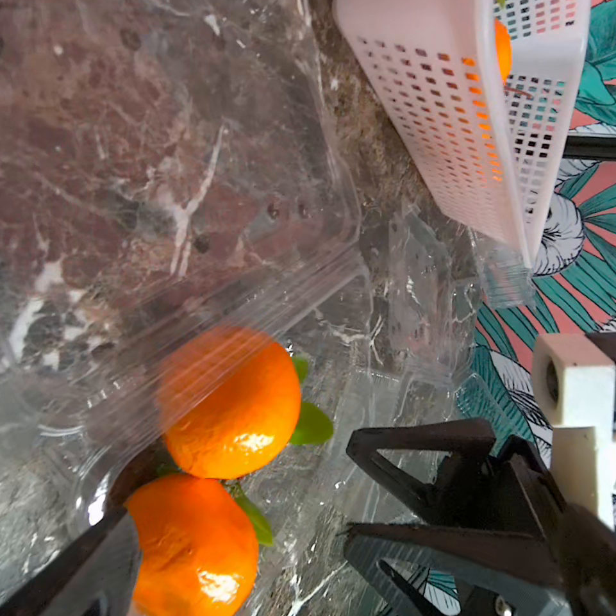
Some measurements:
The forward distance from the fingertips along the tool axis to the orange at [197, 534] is 5 cm.
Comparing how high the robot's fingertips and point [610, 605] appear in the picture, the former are higher.
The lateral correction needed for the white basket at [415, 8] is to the right.
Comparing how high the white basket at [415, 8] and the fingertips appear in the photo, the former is higher.
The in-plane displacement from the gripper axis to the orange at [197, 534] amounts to 6 cm left and 7 cm down.
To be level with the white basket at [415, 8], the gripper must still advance 19 cm.
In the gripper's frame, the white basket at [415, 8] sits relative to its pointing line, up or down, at 11 cm up.
